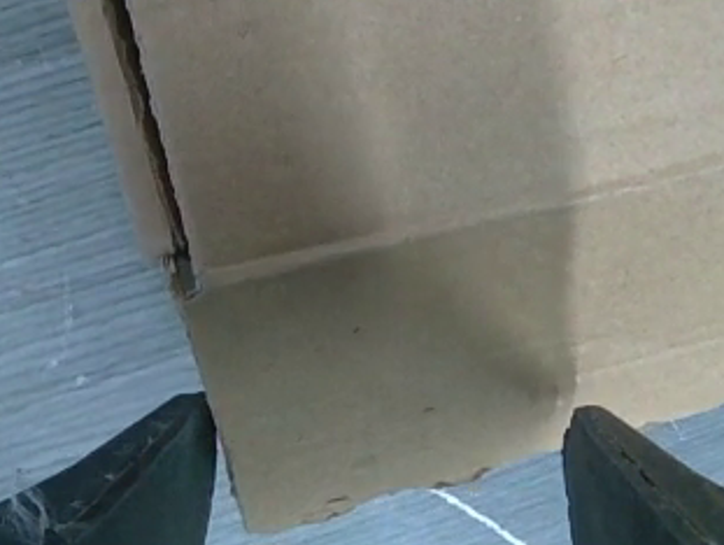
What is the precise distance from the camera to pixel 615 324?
0.142 metres

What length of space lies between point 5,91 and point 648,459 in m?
0.129

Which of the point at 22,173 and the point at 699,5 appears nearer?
the point at 699,5

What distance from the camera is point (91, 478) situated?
0.349ft

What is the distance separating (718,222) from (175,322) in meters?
0.110

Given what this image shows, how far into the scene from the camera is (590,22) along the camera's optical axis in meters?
0.123

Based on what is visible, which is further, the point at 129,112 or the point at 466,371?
the point at 466,371

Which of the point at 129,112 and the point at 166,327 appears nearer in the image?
the point at 129,112

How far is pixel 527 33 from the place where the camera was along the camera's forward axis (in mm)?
122

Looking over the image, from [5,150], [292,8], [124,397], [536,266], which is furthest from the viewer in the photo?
[124,397]

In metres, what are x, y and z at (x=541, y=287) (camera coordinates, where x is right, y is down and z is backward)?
(0.027, 0.002, -0.137)

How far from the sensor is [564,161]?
130mm

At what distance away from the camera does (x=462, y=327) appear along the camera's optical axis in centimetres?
13.7

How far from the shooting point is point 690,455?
0.236m

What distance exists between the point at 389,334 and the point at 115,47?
2.14 inches

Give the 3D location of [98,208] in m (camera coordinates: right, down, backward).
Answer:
(-0.051, -0.012, -0.181)

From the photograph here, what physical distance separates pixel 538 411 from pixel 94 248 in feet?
0.309

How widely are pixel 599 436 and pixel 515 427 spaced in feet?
0.078

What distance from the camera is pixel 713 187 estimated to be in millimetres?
136

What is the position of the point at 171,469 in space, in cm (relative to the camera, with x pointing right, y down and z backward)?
(-2.5, 2.6, -12.2)

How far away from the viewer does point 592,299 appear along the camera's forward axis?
140 millimetres

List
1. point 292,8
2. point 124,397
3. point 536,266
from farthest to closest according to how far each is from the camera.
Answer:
point 124,397, point 536,266, point 292,8
